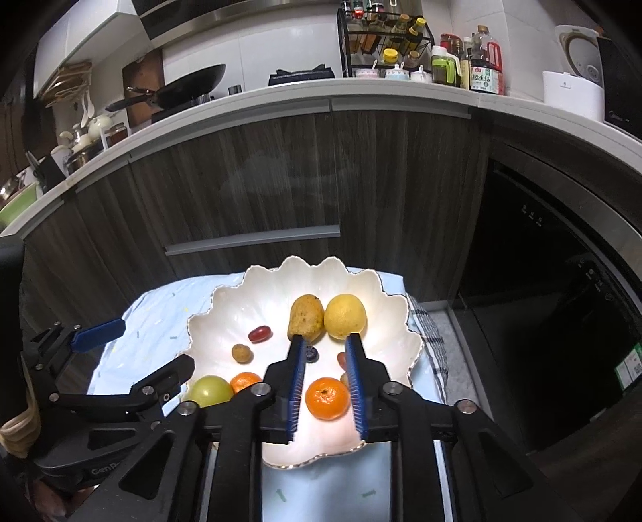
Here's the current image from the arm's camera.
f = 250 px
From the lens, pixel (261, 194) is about 23.6in away.
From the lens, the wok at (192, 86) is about 21.3in away.
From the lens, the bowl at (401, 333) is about 10.6in away.
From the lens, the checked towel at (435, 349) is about 11.8in away.
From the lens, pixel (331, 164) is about 21.7in away.
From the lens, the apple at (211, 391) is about 8.3in away.
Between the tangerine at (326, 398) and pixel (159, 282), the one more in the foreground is the tangerine at (326, 398).
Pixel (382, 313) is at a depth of 12.0in.
